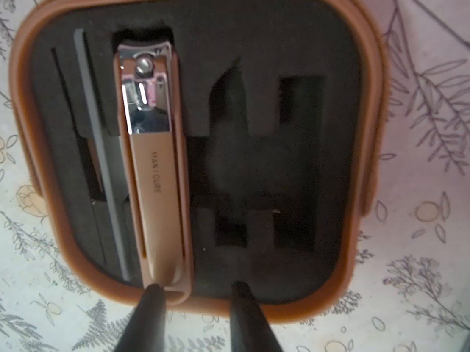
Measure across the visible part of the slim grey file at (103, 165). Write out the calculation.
Physical size ≈ 9.1 cm
Edge pixels: (77, 28), (125, 281)
Size in pixels = √((125 − 77)² + (281 − 28)²) = 258 px
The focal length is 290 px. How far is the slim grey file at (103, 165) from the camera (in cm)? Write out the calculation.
Depth = focal length × physical size / size in pixels = 290 × 9.1 / 258 = 10.2 cm
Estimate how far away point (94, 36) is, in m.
0.085
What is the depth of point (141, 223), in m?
0.102
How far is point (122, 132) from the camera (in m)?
0.091
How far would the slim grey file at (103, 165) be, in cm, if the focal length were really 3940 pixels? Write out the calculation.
Depth = focal length × physical size / size in pixels = 3940 × 9.1 / 258 = 139.0 cm
